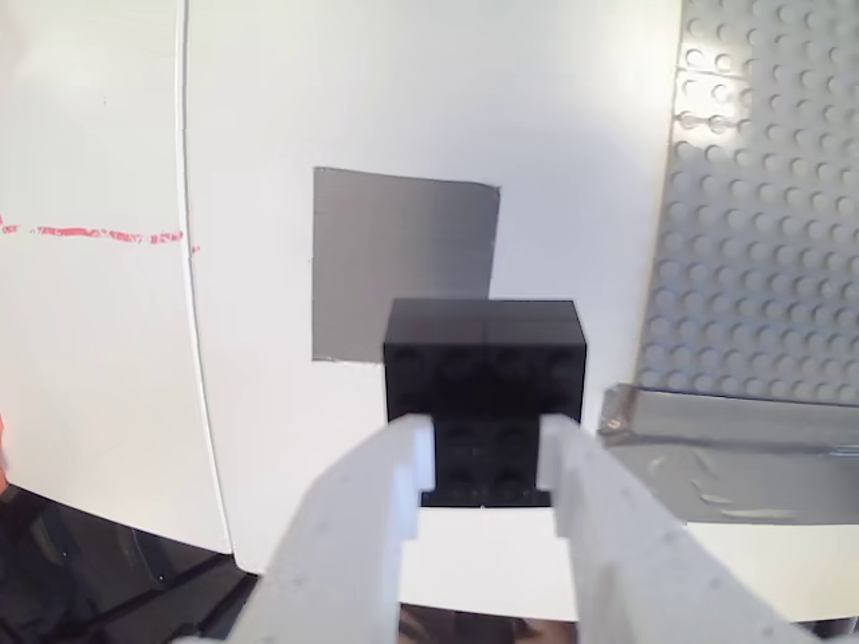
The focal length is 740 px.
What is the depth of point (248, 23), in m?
0.181
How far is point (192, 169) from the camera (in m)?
0.200
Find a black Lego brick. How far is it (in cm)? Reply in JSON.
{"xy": [485, 365], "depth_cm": 11.8}
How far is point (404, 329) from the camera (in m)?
0.123
